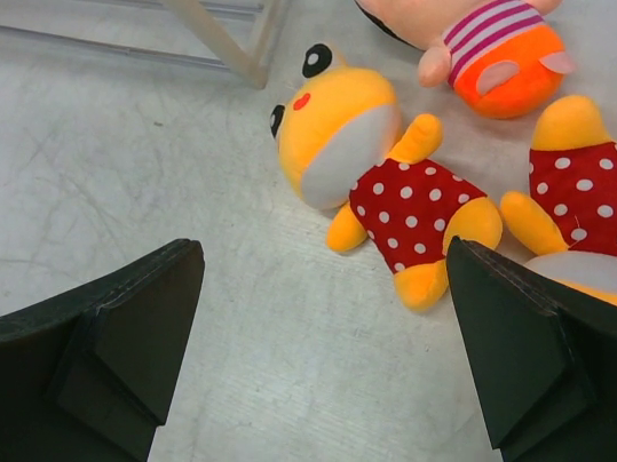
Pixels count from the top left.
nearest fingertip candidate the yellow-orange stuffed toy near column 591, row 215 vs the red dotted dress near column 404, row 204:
The red dotted dress.
